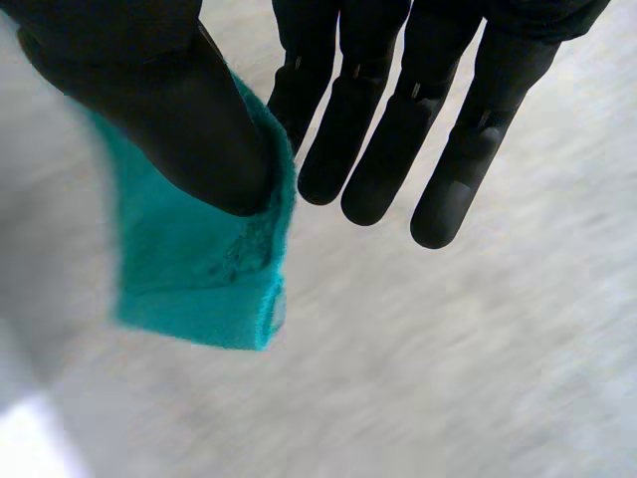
**Question:** Figure out the depth difference between the spot at (474,241) and the closer spot at (97,434)
A) 163 millimeters
B) 62 millimeters
C) 101 millimeters
**Answer:** C

**Question:** Say how far the spot at (596,390) is from the spot at (381,250).
A) 1101 millimeters
B) 670 millimeters
C) 407 millimeters
**Answer:** C

**Question:** How much distance separates the camera from the spot at (564,334)?
A) 134 millimeters
B) 223 millimeters
C) 369 millimeters
D) 611 millimeters
**Answer:** D

**Question:** distance from camera to the spot at (316,305)?
A) 294 millimeters
B) 562 millimeters
**Answer:** B

**Question:** How far is the spot at (371,237) from me, looking through this camera?
A) 1262 millimeters
B) 585 millimeters
C) 2725 millimeters
**Answer:** B

**Question:** How far back from the lens is the spot at (381,250)?
A) 76 millimeters
B) 585 millimeters
C) 296 millimeters
D) 150 millimeters
**Answer:** B

**Question:** Find the depth of the spot at (596,390).
A) 175 millimeters
B) 1132 millimeters
C) 326 millimeters
D) 607 millimeters
**Answer:** D

